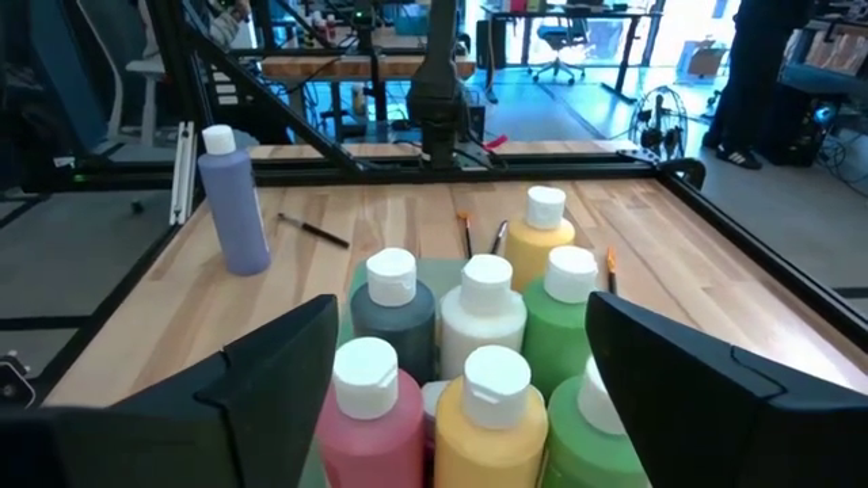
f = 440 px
Can I get the width of the lavender-blue bottle located at (224,161), in cm? Answer: Roughly 5 cm
Report the depth value at the lavender-blue bottle located at (224,161). In cm, please. Answer: Roughly 43 cm
The yellow bottle located at (492,419) is how far from the lavender-blue bottle located at (224,161), in cm? Answer: Roughly 37 cm
Please report the distance between the lens and the yellow bottle located at (492,419). In cm, please. Answer: Roughly 18 cm
What's the overall length of the lavender-blue bottle located at (224,161), in cm? Answer: Roughly 17 cm
